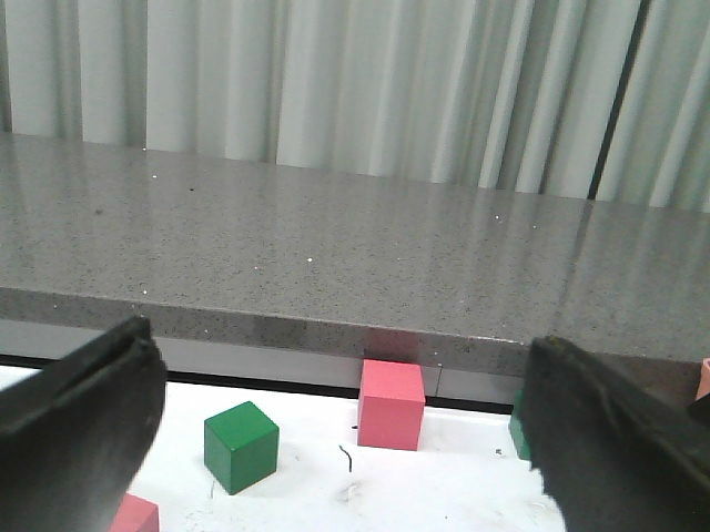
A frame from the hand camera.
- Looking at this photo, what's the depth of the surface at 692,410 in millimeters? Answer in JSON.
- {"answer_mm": 326}
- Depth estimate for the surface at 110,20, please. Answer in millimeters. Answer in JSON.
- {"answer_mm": 1066}
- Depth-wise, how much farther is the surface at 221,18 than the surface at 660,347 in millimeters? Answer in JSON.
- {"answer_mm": 465}
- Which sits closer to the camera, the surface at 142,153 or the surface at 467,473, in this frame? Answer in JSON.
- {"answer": "surface at 467,473"}
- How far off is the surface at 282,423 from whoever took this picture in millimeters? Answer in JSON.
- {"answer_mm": 554}
